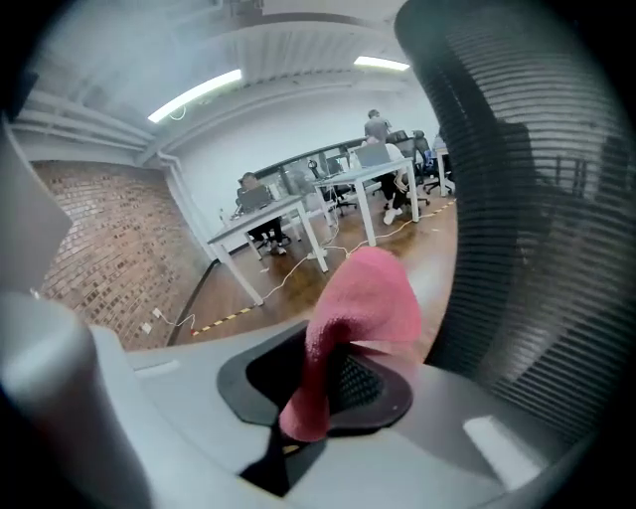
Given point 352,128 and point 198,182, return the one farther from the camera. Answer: That would be point 352,128.
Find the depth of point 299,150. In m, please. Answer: Roughly 2.82 metres.
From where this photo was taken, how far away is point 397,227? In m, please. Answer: Its depth is about 1.66 metres.
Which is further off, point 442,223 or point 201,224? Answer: Point 201,224, I'd say.
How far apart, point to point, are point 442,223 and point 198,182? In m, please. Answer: Looks like 4.07 metres.
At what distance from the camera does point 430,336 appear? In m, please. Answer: 0.62 metres, roughly.
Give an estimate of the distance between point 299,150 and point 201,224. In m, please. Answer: That's roughly 2.57 metres.
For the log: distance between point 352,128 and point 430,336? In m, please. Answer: About 4.01 metres, straight-line.
